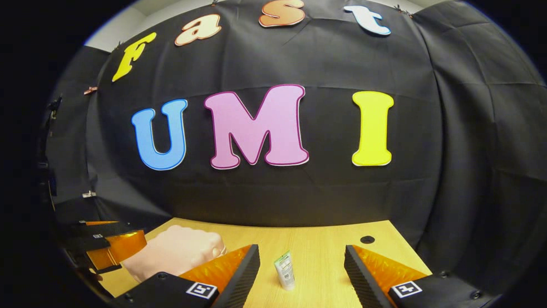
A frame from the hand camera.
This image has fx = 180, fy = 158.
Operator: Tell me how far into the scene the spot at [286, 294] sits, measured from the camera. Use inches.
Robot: Approximately 12.6 in.
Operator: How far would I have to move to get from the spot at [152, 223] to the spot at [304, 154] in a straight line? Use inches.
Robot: Approximately 36.0 in.
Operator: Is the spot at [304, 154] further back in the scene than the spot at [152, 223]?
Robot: No.
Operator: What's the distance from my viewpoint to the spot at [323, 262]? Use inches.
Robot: Approximately 17.6 in.
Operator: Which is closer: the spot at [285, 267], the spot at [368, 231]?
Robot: The spot at [285, 267].
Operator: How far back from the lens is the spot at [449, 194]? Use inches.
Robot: Approximately 17.8 in.
